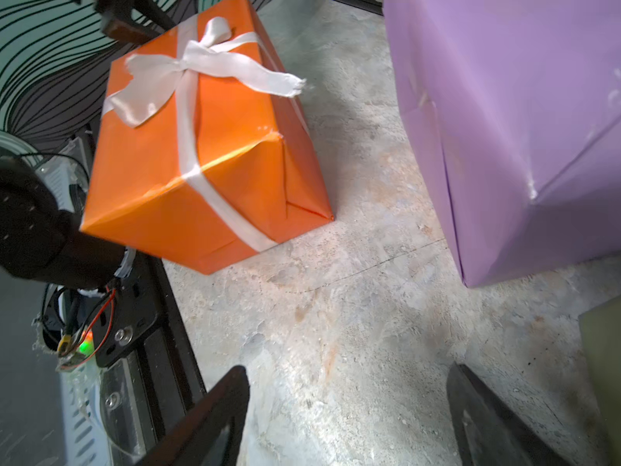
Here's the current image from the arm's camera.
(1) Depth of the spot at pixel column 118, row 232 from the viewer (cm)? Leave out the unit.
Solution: 18
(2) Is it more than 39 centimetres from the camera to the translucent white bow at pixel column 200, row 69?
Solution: no
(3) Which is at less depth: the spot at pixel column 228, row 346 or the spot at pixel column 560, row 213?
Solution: spot at pixel column 560, row 213
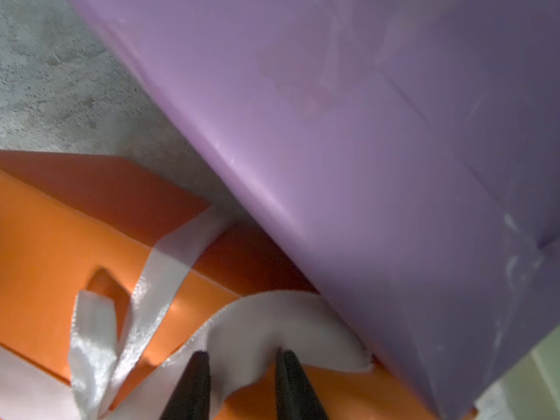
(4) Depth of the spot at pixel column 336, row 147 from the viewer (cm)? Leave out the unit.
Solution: 8
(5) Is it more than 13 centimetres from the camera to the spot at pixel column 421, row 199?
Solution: no
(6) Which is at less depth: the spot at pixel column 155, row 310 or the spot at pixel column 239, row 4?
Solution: spot at pixel column 239, row 4
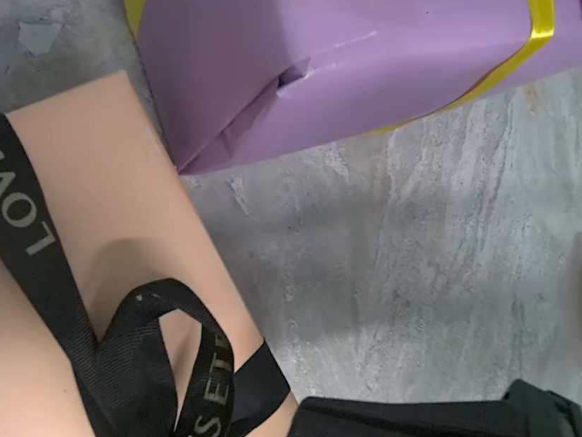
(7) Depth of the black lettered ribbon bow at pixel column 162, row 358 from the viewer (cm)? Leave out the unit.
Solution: 18
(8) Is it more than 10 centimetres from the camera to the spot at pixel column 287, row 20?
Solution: yes
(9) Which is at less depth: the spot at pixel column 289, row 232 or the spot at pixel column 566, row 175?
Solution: spot at pixel column 289, row 232
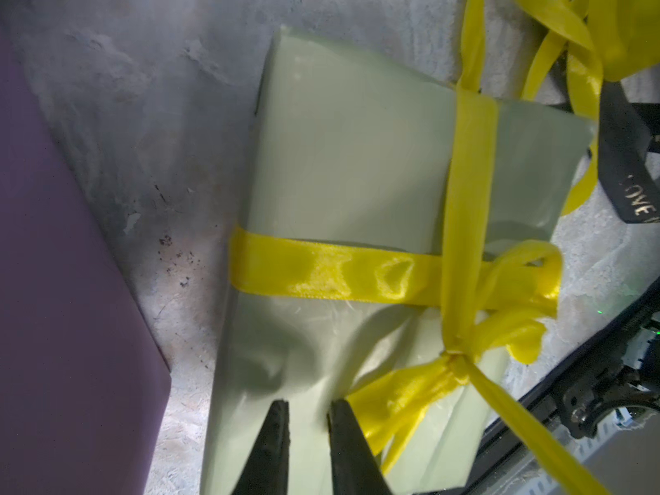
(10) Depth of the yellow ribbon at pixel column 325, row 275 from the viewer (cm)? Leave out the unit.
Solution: 10
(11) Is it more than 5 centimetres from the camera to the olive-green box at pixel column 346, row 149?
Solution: yes
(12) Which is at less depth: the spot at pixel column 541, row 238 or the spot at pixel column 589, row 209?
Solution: spot at pixel column 541, row 238
